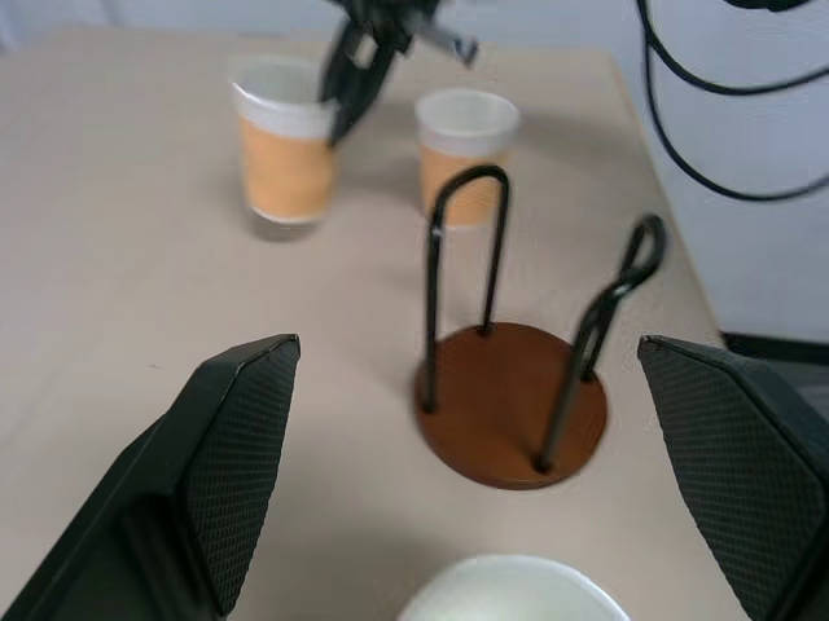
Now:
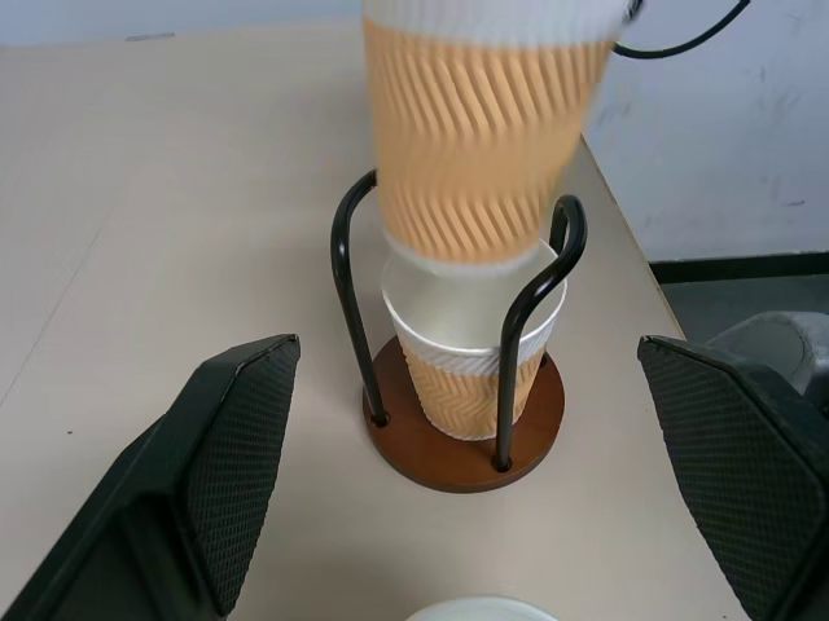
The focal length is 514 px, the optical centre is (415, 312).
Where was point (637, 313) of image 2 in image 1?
hidden
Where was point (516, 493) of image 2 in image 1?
[554, 496]
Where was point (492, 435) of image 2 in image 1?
[536, 438]
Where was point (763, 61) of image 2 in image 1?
out of view
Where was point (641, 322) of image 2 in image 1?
hidden
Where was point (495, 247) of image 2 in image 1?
moved
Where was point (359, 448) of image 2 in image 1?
[405, 432]
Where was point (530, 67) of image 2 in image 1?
moved
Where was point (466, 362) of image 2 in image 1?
moved
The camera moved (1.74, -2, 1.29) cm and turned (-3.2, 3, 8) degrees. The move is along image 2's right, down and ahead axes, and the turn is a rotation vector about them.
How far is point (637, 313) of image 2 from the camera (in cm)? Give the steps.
In image 1: hidden, so can't triangulate
Depth by eye ≈ 30.8 cm
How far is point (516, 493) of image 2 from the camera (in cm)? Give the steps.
In image 1: (554, 496)
Lens distortion: small
Corrected for the turn = (554, 496) rotated by (3.2, -3, -8) degrees = (545, 444)
Parallax in y = 444 − 493 = -49 px
Pixels from centre = 444 − 312 = 132 px
Depth = (focal length × move down − pixels from centre × move ahead) / parallax = (514 × (-2) − 132 × 1.29) / (-49) = (-1028 − 170.28) / (-49) = -1198.28 / (-49) = 24.5 cm
